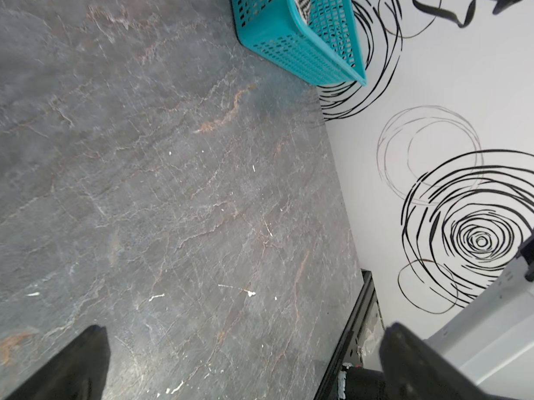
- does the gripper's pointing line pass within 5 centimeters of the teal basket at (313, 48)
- No.
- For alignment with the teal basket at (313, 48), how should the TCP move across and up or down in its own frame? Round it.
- Right 10 centimeters, then up 5 centimeters.
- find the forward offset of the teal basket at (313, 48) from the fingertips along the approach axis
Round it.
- Approximately 39 centimeters.
